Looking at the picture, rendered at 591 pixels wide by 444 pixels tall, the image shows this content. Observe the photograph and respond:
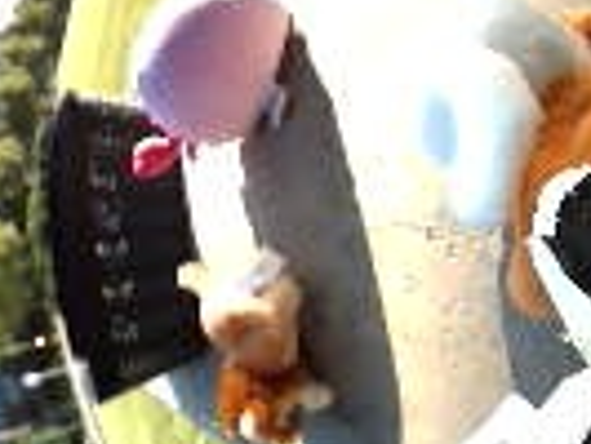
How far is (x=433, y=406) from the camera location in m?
0.18

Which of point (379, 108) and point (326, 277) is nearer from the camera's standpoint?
point (379, 108)

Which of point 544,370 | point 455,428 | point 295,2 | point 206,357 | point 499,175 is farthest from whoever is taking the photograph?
point 206,357

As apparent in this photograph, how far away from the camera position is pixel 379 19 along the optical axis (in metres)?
0.20

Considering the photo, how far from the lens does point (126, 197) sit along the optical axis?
0.36m

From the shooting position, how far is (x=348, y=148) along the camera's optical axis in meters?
0.22

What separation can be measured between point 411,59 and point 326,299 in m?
0.17

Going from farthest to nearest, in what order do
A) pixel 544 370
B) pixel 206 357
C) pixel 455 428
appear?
pixel 206 357 > pixel 455 428 > pixel 544 370

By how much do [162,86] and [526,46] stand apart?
21.7cm

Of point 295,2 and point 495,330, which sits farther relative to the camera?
point 295,2

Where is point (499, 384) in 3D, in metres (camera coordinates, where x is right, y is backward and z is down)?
(0.110, -0.147, 0.087)

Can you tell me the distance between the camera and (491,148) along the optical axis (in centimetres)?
6.6

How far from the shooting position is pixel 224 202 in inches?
13.40

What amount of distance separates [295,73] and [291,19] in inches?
1.99

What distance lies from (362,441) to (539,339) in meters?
0.17

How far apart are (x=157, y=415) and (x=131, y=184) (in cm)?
319.0

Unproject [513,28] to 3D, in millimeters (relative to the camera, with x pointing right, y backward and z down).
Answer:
(57, -78, -59)

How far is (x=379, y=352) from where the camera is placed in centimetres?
21.0

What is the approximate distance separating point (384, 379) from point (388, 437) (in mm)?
52

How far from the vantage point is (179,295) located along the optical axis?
15.15 inches

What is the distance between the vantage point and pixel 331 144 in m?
0.23

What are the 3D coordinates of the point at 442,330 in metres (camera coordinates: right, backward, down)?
(0.083, -0.174, 0.062)

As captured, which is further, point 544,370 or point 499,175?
point 544,370
